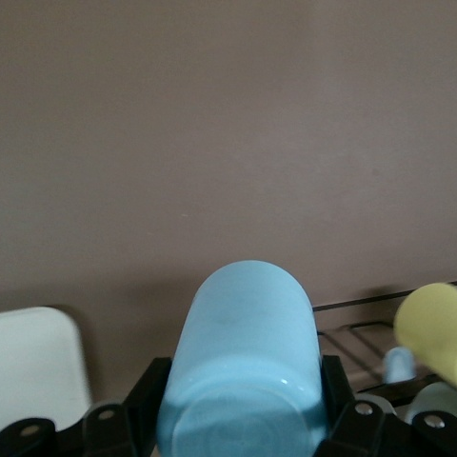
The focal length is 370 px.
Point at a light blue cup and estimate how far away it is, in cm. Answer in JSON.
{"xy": [243, 395], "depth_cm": 11.4}
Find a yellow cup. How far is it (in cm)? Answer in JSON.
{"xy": [450, 333], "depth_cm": 28.7}
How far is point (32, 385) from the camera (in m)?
0.37
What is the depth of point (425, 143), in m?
0.43
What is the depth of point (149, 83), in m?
0.38
